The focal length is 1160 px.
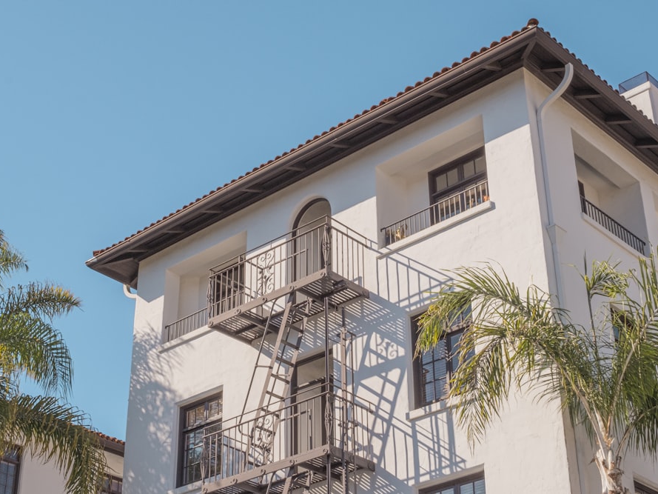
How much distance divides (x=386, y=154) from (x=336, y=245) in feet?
5.75

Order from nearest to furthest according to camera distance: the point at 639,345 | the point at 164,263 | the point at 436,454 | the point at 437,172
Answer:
the point at 639,345 < the point at 436,454 < the point at 437,172 < the point at 164,263

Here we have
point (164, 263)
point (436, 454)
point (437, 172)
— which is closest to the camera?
point (436, 454)

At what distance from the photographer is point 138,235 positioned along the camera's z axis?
74.4 feet

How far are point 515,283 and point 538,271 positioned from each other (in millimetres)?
397

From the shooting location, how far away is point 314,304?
19.0 metres

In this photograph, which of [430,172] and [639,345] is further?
[430,172]

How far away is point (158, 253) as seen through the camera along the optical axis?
23.2 metres

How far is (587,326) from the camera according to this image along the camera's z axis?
16.6 m

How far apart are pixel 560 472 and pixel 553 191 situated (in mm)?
4484

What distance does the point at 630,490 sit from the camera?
15380 millimetres

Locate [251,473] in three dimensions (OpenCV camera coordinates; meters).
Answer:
(-1.17, 3.41, 17.43)

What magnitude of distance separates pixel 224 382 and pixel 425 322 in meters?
6.52

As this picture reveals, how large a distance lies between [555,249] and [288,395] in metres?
5.24

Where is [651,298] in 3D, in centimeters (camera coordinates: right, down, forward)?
(409, 66, 1465)

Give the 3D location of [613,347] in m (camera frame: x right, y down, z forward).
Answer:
(3.64, 1.28, 14.75)

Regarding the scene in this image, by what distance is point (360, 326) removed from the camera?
18465 mm

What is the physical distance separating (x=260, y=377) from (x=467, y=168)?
4.95m

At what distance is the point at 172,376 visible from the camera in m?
21.4

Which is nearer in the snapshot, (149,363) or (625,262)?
(625,262)

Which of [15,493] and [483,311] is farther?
[15,493]

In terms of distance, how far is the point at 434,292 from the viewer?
1752 cm

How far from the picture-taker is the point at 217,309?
21722 mm
